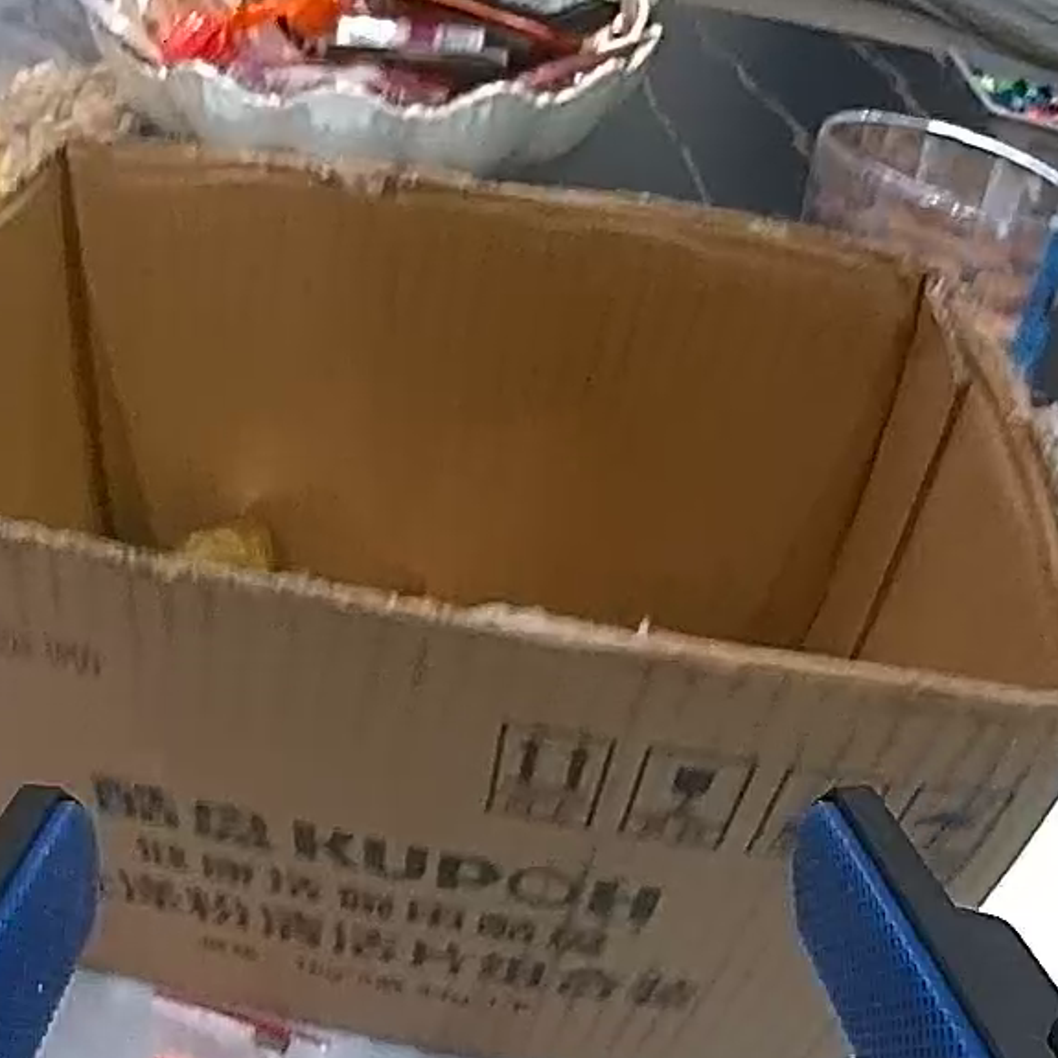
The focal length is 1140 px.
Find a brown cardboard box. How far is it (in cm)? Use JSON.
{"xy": [668, 527], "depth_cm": 31.8}
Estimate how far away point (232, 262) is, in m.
0.290
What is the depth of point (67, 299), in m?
0.297
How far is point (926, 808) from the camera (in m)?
0.159
